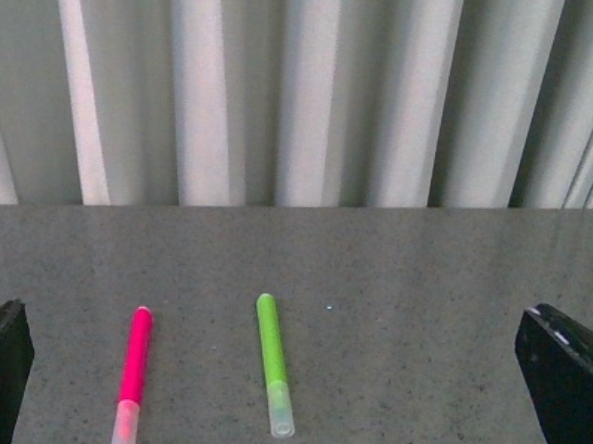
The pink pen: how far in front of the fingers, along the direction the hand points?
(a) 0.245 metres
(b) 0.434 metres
(a)
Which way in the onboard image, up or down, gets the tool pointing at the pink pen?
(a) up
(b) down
(b)
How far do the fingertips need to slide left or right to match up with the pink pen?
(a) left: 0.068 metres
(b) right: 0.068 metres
(a)
